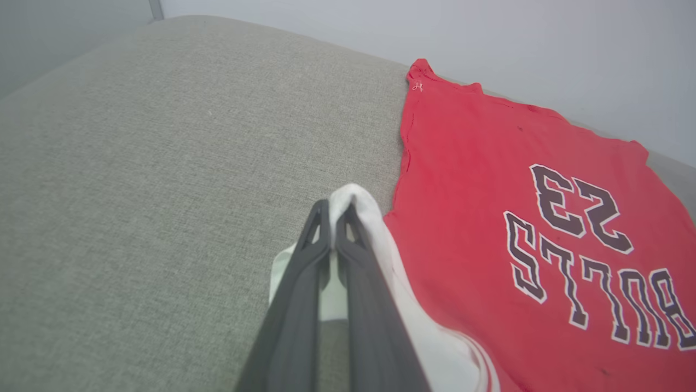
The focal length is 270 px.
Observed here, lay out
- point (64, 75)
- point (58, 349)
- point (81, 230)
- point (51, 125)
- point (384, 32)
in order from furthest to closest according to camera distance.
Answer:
point (384, 32)
point (64, 75)
point (51, 125)
point (81, 230)
point (58, 349)

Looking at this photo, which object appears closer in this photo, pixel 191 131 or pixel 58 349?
pixel 58 349

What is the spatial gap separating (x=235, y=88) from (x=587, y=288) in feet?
1.126

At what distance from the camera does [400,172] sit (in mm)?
227

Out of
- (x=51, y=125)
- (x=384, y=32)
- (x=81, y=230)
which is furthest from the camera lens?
(x=384, y=32)

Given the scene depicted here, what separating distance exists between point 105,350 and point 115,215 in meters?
0.078

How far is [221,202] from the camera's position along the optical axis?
182mm

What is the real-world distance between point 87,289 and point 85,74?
9.11 inches

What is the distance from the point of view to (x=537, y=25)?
18.21 inches

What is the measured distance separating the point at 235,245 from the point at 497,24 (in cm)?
58.0

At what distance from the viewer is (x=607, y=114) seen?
548mm

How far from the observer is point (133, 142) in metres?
0.199

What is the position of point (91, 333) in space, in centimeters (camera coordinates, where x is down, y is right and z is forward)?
(7.1, -13.3, 13.2)

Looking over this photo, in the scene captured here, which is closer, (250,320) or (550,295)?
(250,320)

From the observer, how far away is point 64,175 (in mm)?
174

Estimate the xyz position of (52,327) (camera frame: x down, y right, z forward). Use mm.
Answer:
(68, -154, 129)

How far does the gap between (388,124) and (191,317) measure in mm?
224

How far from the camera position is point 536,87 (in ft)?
1.767

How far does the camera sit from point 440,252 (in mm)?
185

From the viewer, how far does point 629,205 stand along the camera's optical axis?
271 millimetres

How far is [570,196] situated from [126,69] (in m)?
0.460

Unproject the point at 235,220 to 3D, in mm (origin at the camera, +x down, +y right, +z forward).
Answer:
(16, -74, 176)
